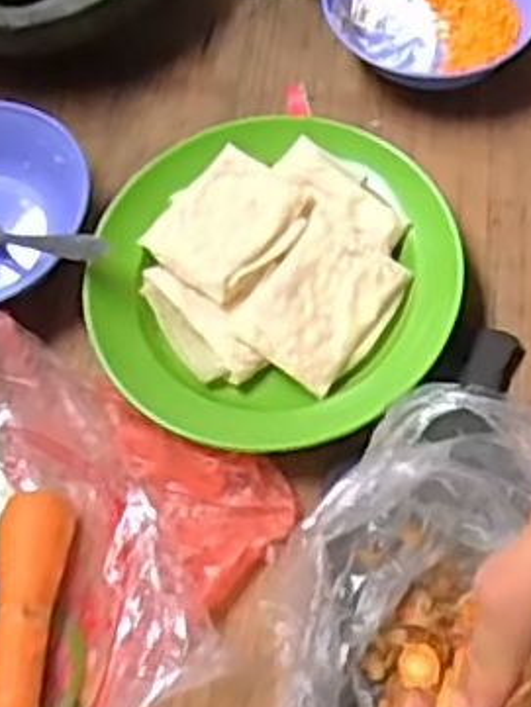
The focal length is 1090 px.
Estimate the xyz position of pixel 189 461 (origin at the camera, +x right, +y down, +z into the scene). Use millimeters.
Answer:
(-42, 58, 630)

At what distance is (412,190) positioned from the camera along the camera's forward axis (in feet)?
2.184

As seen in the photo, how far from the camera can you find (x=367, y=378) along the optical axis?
0.624m

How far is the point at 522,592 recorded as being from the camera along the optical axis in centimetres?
28.8

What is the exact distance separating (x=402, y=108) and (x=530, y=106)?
89 mm

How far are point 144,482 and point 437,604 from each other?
17.5 centimetres

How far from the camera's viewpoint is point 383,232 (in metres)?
0.666

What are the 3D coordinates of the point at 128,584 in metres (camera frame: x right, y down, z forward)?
(-0.069, 0.116, 0.592)

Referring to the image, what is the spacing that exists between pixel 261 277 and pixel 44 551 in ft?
0.632

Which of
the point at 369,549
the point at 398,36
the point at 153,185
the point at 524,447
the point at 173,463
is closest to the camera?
the point at 524,447

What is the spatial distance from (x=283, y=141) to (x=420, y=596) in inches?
11.55

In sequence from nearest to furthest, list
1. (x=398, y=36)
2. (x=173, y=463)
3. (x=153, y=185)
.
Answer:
(x=173, y=463)
(x=153, y=185)
(x=398, y=36)

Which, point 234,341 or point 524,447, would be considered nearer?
point 524,447

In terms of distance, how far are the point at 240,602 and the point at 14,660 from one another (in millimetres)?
113

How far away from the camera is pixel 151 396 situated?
2.062ft

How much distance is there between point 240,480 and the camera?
2.035ft

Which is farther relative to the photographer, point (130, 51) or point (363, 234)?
point (130, 51)

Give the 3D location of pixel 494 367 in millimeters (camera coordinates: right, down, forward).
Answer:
(132, 8, 629)

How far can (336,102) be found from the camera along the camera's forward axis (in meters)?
0.758

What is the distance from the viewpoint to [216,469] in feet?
2.044

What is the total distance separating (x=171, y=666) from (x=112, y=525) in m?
0.092

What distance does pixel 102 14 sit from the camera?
2.476 ft

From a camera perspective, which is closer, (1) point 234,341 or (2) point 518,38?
(1) point 234,341
